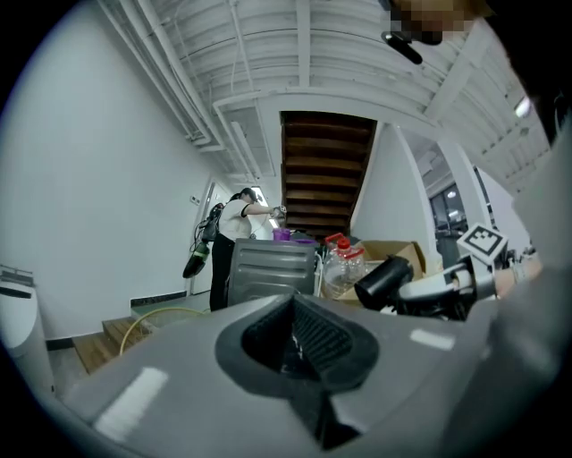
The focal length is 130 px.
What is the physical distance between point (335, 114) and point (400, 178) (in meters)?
1.20

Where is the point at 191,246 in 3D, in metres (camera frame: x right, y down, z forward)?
(-1.479, 0.279, 1.763)

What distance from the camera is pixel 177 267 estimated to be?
1.50 meters

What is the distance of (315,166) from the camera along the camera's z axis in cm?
187.8

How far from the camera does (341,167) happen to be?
71.88 inches

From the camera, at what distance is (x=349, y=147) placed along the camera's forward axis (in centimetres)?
164.2

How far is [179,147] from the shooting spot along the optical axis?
134.9 centimetres

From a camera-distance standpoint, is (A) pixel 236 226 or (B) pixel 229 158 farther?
(B) pixel 229 158

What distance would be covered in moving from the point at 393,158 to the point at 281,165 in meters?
1.52

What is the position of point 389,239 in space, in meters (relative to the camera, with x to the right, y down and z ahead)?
(1.214, 0.137, 1.415)

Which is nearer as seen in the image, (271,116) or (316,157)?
(271,116)

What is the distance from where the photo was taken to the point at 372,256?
3.347 ft

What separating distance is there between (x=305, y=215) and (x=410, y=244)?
2.19 metres

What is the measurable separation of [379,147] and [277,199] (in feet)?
9.42

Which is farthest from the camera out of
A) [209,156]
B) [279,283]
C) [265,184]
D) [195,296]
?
[265,184]

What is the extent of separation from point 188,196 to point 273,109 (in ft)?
5.43

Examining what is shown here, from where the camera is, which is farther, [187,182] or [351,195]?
[351,195]

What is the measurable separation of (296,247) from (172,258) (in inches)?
68.62

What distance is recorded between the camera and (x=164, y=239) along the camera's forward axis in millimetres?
1318

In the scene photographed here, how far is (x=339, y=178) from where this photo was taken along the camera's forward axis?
203.6 centimetres

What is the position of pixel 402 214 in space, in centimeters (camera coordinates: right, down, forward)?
(121.4, -14.8, 118.9)

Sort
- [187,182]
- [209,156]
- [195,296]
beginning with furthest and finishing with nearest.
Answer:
1. [209,156]
2. [195,296]
3. [187,182]

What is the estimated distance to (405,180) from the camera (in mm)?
1122
